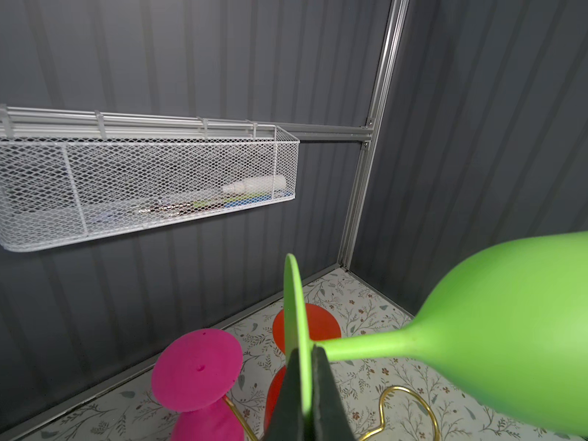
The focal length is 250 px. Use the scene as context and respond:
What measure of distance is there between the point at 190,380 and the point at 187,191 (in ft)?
0.812

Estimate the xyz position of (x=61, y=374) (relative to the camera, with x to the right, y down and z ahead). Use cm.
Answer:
(-42.3, 26.2, 47.1)

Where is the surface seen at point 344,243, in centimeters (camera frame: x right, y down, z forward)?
(19.6, 8.4, 93.6)

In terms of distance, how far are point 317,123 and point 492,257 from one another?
59.0 centimetres

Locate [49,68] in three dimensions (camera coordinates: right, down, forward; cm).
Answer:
(-30.1, -17.5, 32.1)

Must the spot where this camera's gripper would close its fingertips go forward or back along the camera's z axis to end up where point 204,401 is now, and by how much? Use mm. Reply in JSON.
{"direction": "forward", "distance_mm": 108}

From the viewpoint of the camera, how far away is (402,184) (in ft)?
2.411

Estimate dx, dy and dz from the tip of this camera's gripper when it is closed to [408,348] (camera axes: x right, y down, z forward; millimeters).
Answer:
(45, 0, 8)

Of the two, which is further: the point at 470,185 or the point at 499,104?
the point at 470,185

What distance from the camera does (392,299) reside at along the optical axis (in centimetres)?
84.5

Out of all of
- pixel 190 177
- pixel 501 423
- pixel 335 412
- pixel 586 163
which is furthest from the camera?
pixel 501 423

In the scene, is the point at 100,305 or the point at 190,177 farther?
the point at 100,305

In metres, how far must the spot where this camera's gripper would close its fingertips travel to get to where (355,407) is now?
0.521

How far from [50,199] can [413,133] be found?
0.750m

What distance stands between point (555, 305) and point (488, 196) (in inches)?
24.90

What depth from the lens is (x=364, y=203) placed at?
0.859 metres

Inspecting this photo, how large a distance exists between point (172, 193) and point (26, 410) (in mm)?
464

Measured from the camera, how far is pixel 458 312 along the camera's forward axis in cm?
9.5

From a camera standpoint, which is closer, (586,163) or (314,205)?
(586,163)

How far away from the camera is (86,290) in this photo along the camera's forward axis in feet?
1.458

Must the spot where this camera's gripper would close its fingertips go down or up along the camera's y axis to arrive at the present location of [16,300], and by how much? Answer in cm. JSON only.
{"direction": "down", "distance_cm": 6.0}

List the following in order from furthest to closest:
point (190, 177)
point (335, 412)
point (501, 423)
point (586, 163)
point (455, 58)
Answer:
point (455, 58) > point (501, 423) > point (586, 163) > point (190, 177) > point (335, 412)

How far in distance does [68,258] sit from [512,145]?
0.874m

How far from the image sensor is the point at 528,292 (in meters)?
0.083

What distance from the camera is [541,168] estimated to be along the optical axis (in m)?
0.493

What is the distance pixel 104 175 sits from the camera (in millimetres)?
290

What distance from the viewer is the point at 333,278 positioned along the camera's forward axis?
0.852 m
